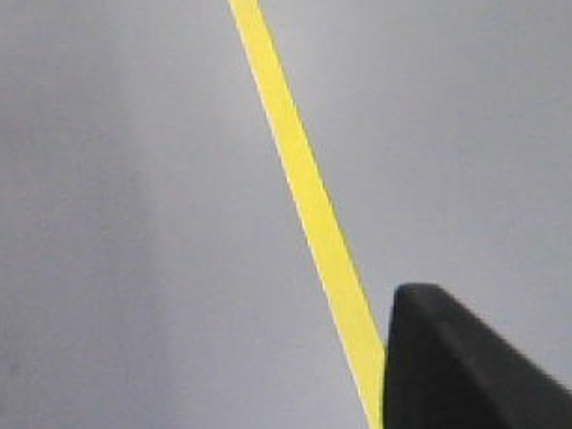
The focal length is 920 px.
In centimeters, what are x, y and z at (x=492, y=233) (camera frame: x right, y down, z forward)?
(31.3, 2.6, 147.6)

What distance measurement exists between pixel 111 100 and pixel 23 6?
0.320 metres

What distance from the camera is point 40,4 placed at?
5.671 feet

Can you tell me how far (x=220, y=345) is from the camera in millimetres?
1282

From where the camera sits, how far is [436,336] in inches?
4.21

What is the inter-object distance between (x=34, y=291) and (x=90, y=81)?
457mm

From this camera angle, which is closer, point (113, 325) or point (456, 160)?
point (113, 325)

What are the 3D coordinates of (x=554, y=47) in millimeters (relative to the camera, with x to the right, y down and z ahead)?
(505, -319, 1805)

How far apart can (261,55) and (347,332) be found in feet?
1.985

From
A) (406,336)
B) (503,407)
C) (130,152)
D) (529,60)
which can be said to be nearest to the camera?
(503,407)

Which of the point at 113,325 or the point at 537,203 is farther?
the point at 537,203

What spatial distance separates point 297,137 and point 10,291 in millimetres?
544

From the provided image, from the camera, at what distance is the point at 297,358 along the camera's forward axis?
1285 mm

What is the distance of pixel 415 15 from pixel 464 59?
0.483ft

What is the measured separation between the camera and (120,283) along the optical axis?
132.8 cm

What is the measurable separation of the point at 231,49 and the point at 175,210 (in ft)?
1.357

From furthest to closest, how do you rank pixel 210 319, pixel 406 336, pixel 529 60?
pixel 529 60, pixel 210 319, pixel 406 336

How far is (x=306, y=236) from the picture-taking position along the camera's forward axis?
142.6 cm

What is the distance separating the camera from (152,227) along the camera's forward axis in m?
1.400

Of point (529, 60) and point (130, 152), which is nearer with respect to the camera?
point (130, 152)

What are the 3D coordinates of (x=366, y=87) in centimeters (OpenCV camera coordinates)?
(14.5, -22.9, 167.4)

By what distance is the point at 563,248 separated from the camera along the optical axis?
1472 mm

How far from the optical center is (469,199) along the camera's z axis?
1.516 m
